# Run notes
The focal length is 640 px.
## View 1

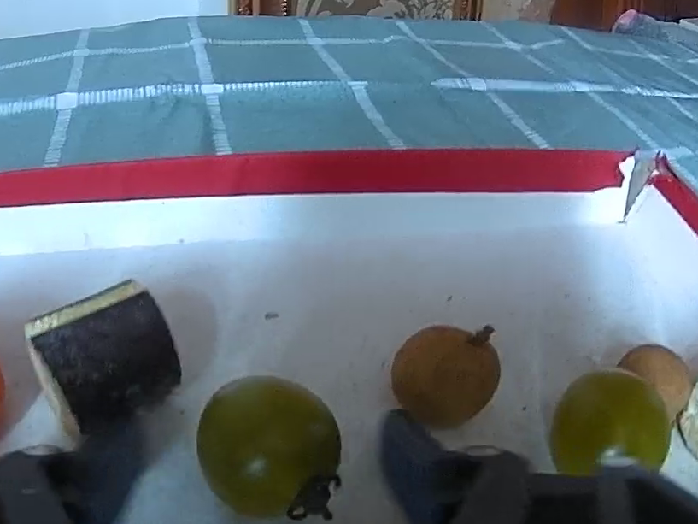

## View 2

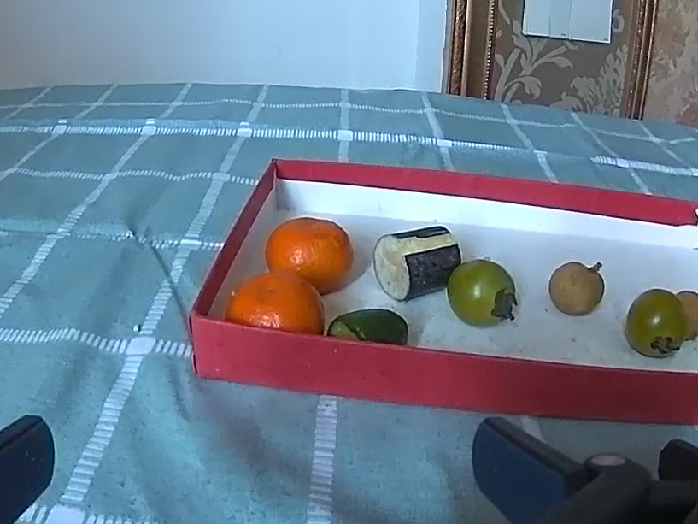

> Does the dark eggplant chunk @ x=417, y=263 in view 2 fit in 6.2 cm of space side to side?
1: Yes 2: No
1
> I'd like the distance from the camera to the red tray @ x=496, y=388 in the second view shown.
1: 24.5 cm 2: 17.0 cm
1
